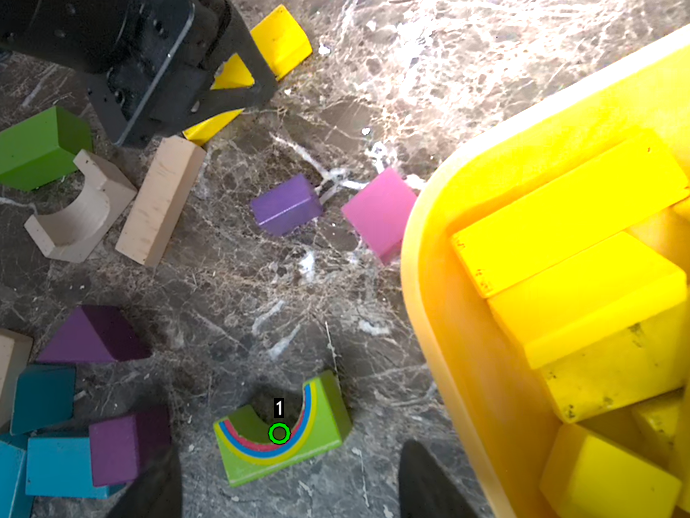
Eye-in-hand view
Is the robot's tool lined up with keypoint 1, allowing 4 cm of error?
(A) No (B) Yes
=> (A) No
